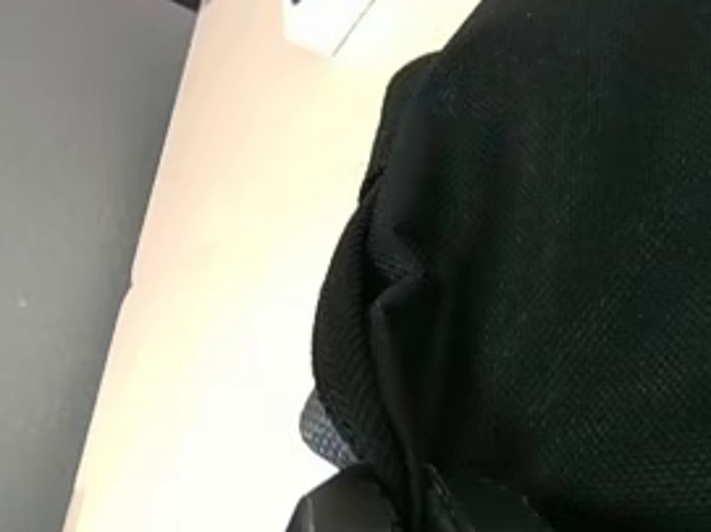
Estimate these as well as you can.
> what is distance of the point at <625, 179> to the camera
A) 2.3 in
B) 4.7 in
B)
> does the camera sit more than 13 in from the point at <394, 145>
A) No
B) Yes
A)
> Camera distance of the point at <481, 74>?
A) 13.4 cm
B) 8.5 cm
A)
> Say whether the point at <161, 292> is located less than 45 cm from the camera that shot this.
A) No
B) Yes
A)
